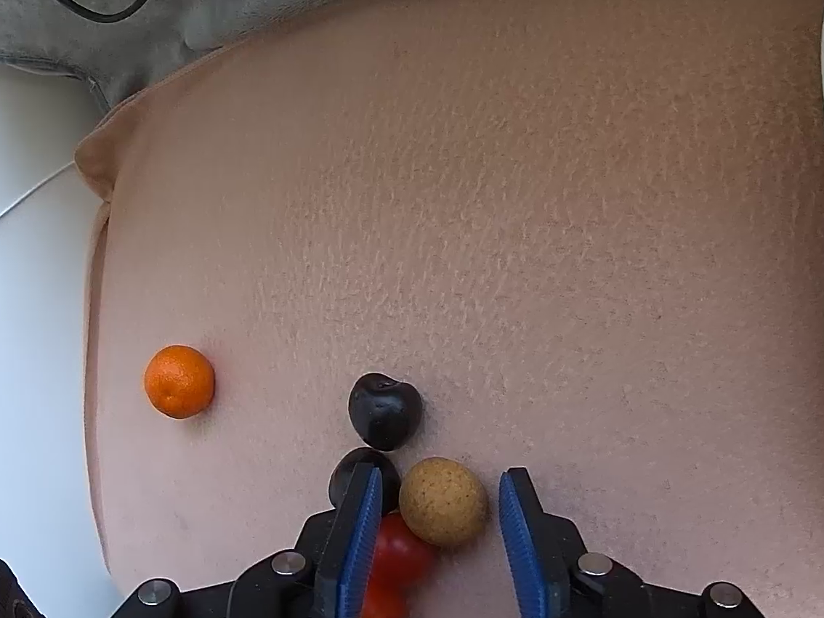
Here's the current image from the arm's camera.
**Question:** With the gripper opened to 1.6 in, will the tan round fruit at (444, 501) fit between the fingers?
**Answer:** Yes.

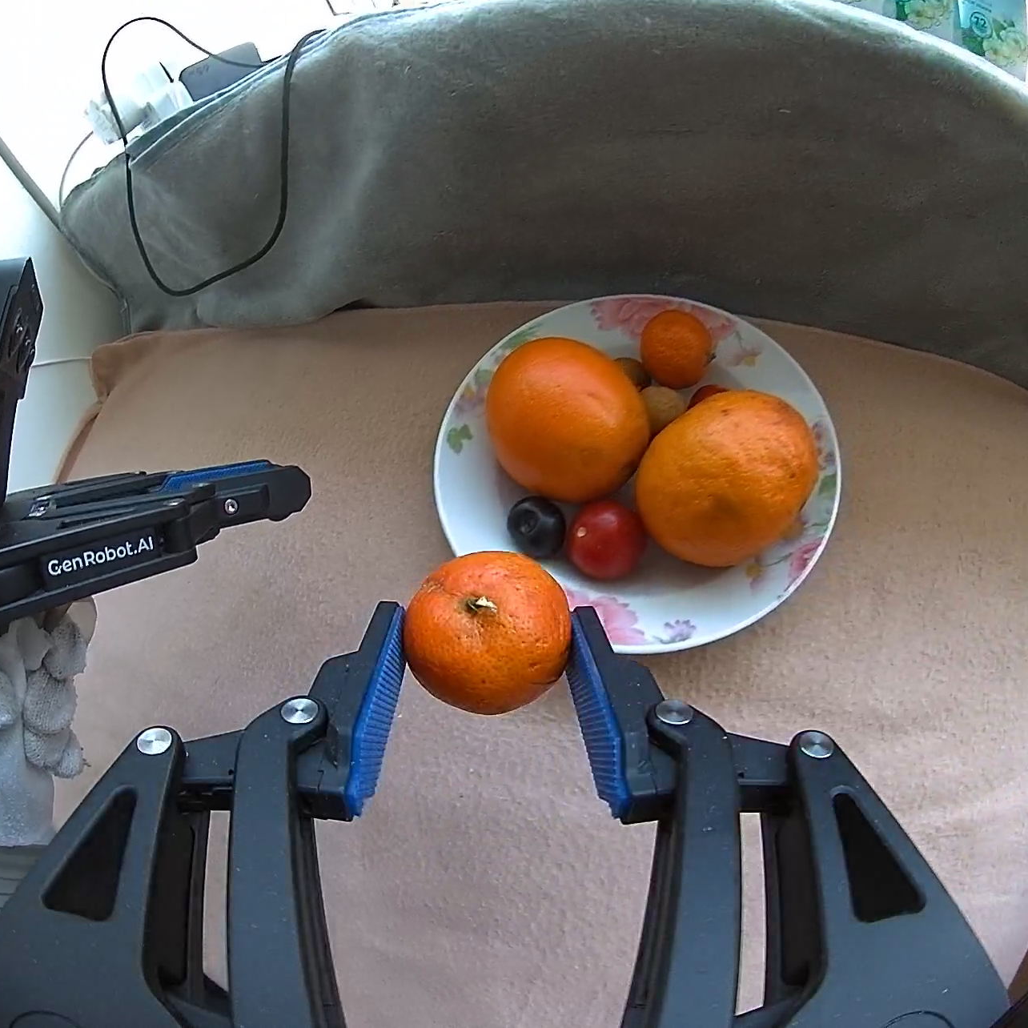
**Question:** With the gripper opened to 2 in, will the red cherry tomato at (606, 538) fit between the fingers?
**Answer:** Yes.

